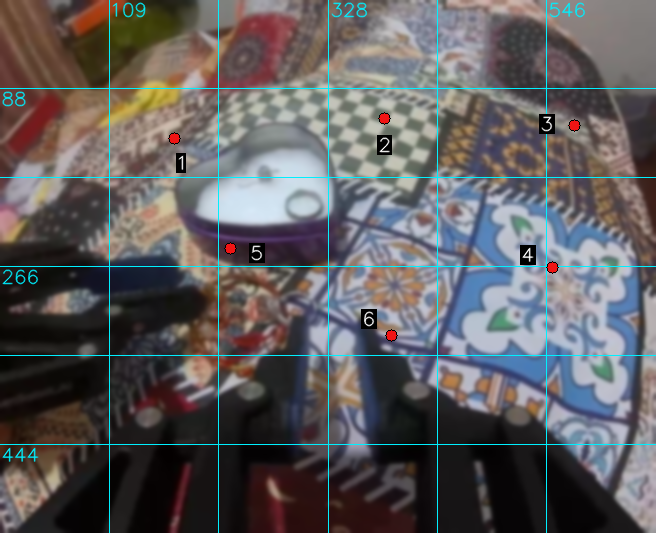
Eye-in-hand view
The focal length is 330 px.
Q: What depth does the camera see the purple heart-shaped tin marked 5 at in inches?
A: 7.1 in
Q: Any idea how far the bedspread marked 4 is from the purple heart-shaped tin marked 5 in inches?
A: 7.6 in
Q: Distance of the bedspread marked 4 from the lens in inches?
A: 6.7 in
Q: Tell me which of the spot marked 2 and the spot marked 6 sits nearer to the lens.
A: the spot marked 6
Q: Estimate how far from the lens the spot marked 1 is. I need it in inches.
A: 11.2 in
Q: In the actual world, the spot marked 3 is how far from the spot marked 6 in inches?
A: 17.3 in
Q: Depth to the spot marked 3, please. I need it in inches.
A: 13.6 in
